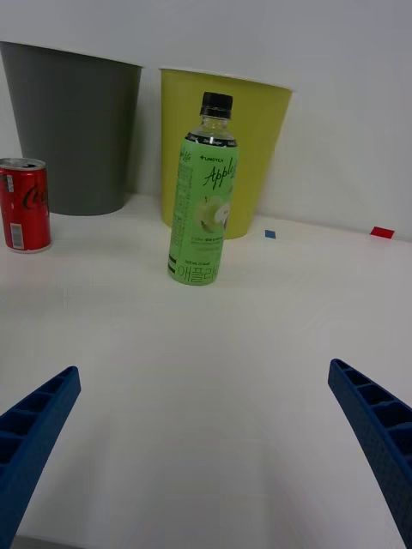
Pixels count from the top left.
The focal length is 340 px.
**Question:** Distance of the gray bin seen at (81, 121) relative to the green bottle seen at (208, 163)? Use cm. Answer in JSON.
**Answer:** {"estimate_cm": 25.6}

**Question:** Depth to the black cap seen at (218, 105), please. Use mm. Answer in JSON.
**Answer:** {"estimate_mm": 326}

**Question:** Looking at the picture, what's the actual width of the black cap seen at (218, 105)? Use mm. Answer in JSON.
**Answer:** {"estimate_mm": 29}

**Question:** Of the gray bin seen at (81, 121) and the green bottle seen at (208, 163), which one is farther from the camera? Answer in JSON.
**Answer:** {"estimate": "gray bin"}

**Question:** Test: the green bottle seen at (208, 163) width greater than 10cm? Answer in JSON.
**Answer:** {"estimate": false}

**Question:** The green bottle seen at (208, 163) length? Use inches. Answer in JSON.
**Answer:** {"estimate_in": 8.1}

